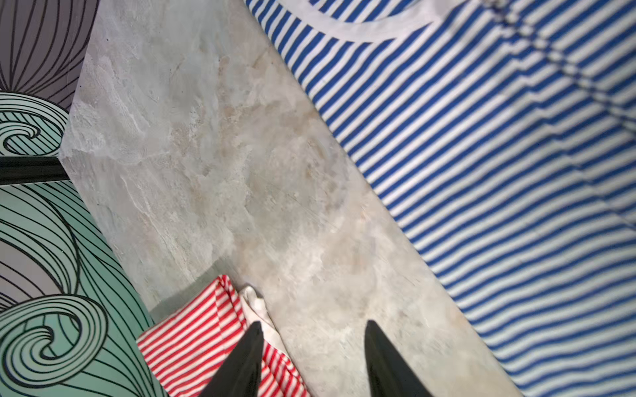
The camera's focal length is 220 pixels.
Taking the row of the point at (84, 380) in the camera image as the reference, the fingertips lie above it.
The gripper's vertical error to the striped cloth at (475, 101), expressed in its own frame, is 0.079 m up.
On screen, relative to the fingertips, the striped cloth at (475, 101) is higher.
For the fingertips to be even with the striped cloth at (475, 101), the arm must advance 0.085 m.
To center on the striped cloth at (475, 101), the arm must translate right.
